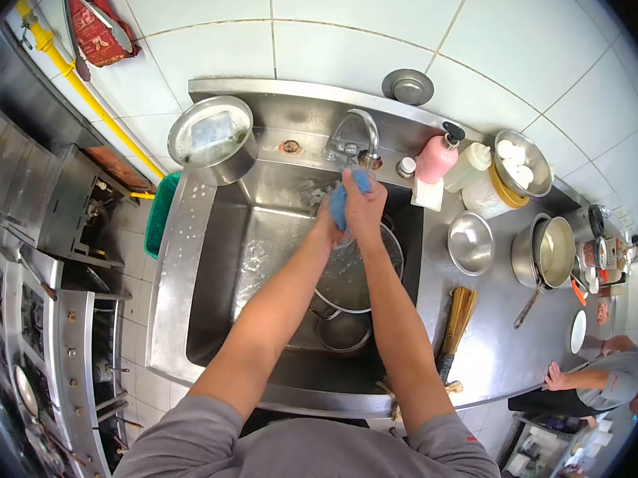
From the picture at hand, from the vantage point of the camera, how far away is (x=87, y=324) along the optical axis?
0.716 m

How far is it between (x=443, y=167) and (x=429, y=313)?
1.138ft

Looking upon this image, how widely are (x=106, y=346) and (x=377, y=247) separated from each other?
167.7 cm

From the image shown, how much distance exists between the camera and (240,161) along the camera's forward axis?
0.516m

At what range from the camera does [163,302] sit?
48.0 centimetres

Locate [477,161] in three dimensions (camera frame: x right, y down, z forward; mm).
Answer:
(359, -174, 450)

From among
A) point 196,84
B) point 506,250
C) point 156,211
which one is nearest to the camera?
point 196,84

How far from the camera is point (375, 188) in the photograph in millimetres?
405

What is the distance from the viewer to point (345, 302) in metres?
0.622

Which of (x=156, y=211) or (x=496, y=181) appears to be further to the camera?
(x=156, y=211)

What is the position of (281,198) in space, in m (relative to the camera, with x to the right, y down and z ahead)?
(-0.136, -0.146, 0.873)

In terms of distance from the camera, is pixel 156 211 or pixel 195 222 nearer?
pixel 195 222

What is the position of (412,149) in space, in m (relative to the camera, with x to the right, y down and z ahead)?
(0.248, -0.236, 0.581)

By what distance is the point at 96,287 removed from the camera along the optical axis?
3.192 ft

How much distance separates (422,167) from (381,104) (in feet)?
0.600

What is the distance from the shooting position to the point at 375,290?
0.385m

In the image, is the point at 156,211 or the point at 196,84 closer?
the point at 196,84

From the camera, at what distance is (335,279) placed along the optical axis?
63.9 centimetres

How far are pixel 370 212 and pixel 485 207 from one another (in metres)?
0.362

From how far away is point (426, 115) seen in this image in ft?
1.506

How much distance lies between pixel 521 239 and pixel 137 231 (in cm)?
198.9

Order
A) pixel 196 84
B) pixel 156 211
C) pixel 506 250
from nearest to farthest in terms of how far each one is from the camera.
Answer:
pixel 196 84, pixel 506 250, pixel 156 211

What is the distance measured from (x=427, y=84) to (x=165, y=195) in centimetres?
104.0
